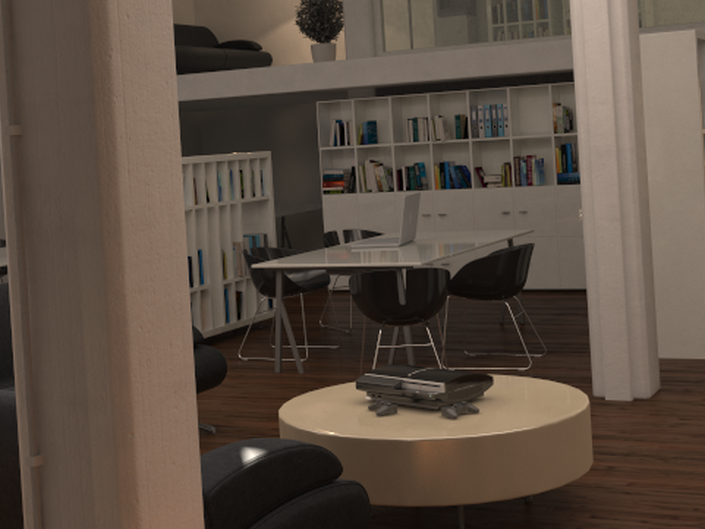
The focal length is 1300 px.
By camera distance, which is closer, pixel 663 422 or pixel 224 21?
pixel 663 422

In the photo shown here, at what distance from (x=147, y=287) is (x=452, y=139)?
1266cm

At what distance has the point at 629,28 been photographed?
9.28 metres

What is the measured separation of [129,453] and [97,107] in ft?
3.18

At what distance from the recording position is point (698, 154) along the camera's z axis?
1075 cm

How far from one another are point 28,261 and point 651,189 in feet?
26.3

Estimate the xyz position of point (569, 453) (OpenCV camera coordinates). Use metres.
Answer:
(1.05, 0.91, 6.46)

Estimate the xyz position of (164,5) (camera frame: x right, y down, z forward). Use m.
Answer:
(-0.56, -0.77, 3.81)

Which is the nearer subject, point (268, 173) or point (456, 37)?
point (268, 173)

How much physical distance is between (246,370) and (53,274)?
7.95m

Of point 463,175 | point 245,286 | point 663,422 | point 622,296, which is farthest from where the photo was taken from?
point 463,175

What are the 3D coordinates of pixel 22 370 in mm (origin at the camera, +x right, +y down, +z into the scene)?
(-955, 305, 3762)

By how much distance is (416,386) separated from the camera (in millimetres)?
6804

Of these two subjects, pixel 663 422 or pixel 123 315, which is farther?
pixel 663 422

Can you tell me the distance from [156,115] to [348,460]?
2.93 meters

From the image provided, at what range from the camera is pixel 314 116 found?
21.8 meters

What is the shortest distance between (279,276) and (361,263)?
31.4 inches

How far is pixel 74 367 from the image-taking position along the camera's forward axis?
12.1ft

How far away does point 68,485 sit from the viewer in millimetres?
3735

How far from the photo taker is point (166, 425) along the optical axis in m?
3.81

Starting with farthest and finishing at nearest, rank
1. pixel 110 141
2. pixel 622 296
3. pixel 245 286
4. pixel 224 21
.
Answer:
pixel 224 21, pixel 245 286, pixel 622 296, pixel 110 141

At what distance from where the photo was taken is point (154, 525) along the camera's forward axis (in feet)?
12.3

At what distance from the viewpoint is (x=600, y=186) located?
937 cm
